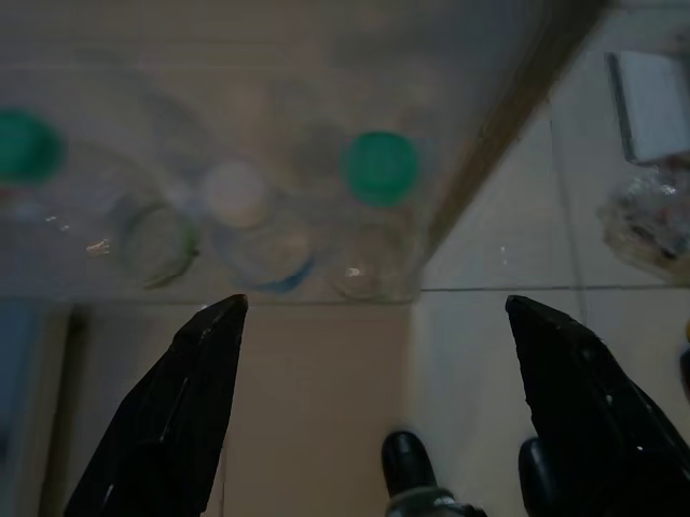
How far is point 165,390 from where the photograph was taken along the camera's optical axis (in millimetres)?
74

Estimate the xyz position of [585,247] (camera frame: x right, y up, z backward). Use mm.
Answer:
(402, 18, -712)

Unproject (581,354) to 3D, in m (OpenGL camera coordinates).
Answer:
(0.044, -0.018, -0.080)

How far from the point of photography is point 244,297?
109mm

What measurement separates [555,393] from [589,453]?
0.014 metres

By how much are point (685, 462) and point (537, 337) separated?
3.7 cm

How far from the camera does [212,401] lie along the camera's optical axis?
0.282ft

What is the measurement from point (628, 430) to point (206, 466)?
0.241 ft

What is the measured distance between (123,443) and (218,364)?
25 mm

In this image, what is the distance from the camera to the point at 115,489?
6.1cm

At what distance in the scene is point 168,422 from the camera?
6.9cm

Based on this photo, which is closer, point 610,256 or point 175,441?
point 175,441

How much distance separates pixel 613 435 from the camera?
0.068 metres

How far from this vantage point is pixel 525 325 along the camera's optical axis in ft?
0.339

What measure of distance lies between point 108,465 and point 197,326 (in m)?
0.030

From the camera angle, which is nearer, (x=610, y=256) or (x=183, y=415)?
(x=183, y=415)

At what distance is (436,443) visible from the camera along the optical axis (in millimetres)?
637

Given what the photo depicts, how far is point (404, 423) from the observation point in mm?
642

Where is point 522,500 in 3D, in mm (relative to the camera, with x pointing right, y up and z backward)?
(258, -354, -619)
